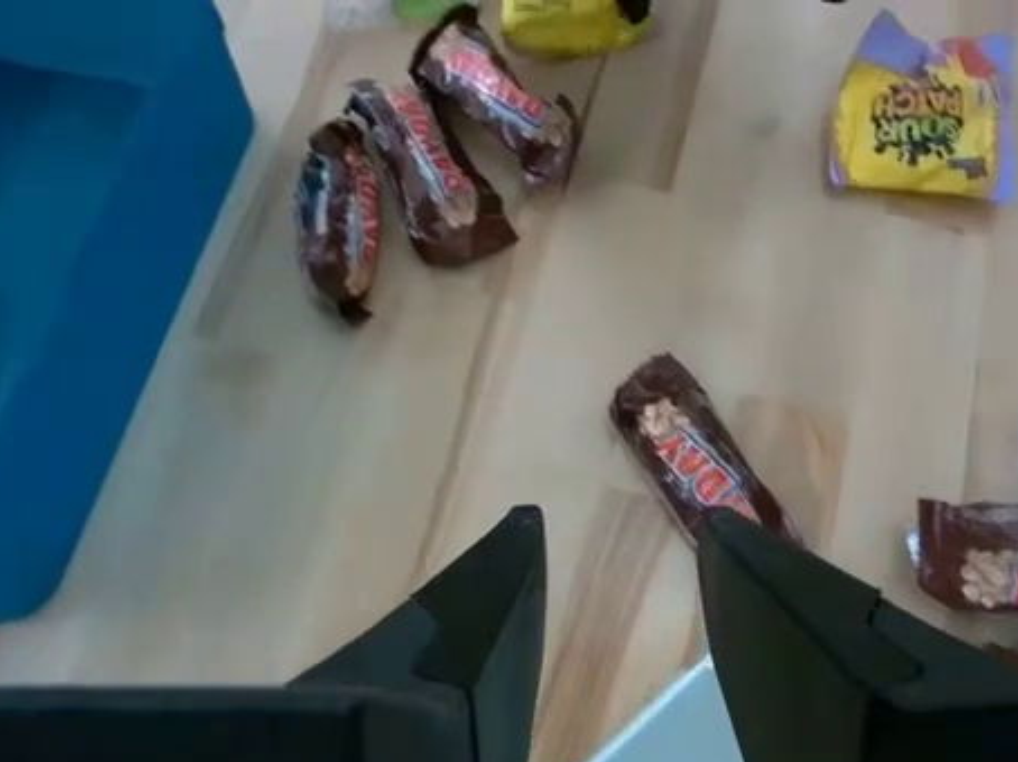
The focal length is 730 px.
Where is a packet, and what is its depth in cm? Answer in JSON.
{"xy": [922, 142], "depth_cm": 29.2}
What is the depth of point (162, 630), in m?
0.26
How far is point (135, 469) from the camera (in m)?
0.28
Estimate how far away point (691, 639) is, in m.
0.25
